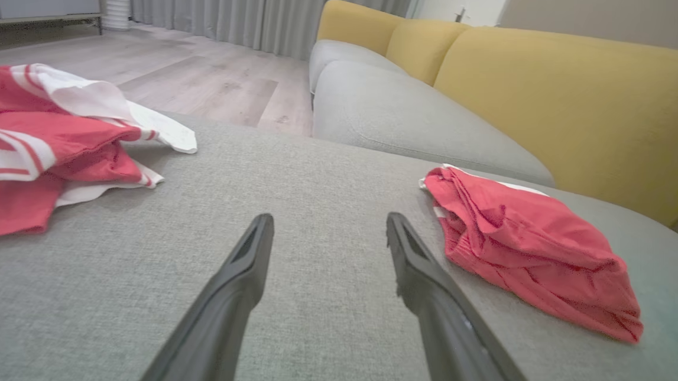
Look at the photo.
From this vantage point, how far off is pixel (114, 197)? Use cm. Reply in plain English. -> The camera is 20.6 centimetres from pixel (114, 197).
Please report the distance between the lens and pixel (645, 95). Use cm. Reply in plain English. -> Roughly 61.4 centimetres from the viewpoint.
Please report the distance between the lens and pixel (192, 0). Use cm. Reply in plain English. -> Looks like 307.2 centimetres.
